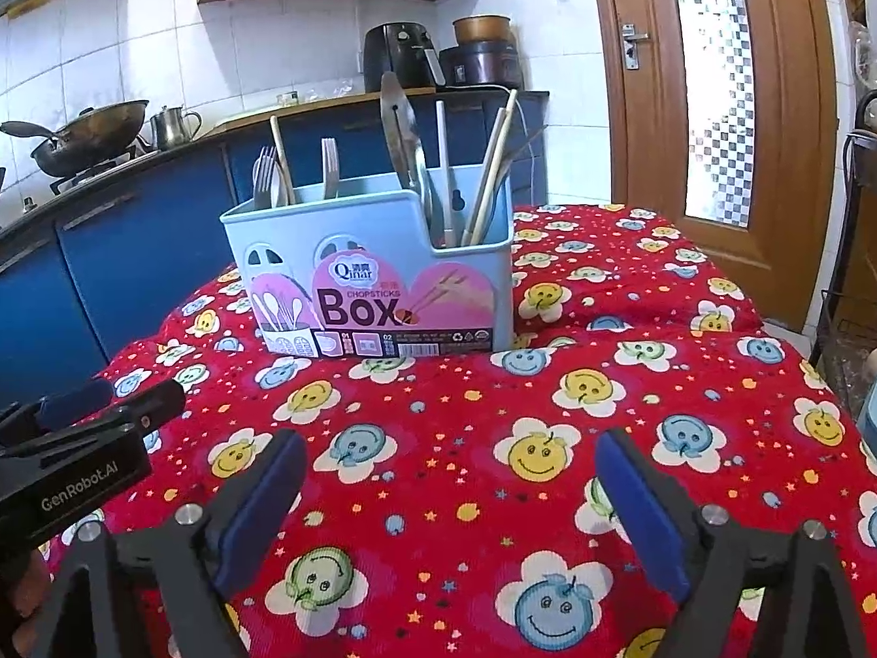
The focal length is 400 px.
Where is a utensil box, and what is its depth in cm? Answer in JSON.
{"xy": [348, 274], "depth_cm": 23.2}
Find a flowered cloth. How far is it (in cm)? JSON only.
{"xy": [453, 566], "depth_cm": 12.8}
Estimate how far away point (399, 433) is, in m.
0.195
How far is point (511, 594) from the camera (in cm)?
11.4
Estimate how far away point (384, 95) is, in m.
0.228
